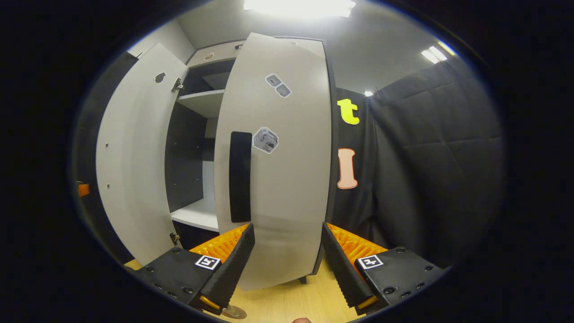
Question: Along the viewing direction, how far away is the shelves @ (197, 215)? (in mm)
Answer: I'd estimate 403 millimetres.

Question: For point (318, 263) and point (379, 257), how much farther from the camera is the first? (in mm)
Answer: 293 millimetres farther.

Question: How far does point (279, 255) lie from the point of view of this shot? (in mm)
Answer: Maybe 333 millimetres.

